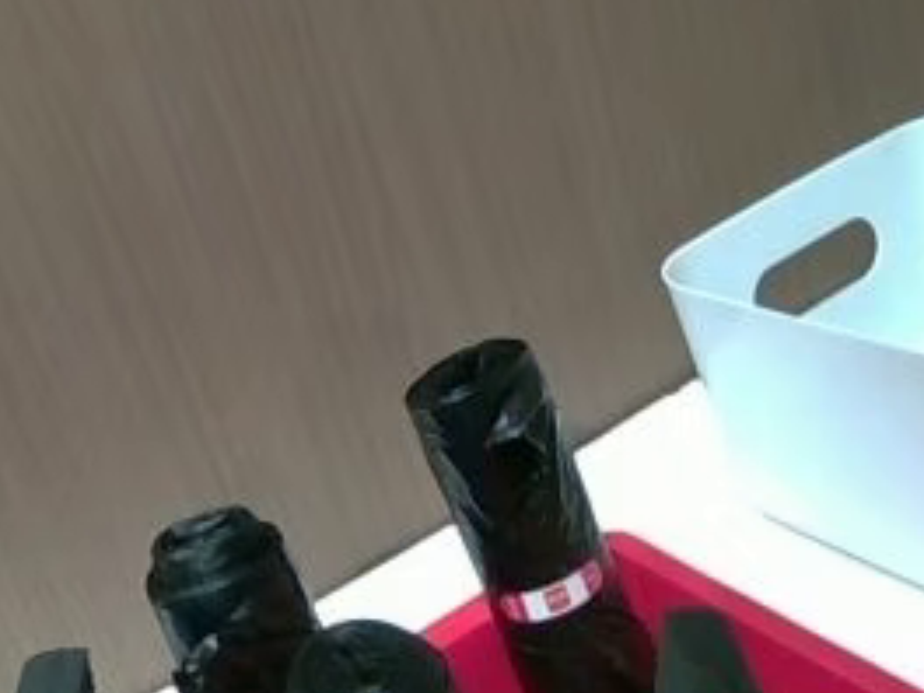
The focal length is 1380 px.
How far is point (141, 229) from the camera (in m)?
0.57
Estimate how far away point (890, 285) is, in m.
0.63
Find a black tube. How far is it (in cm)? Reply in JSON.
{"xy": [481, 407], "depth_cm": 41.1}
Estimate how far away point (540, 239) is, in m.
0.65
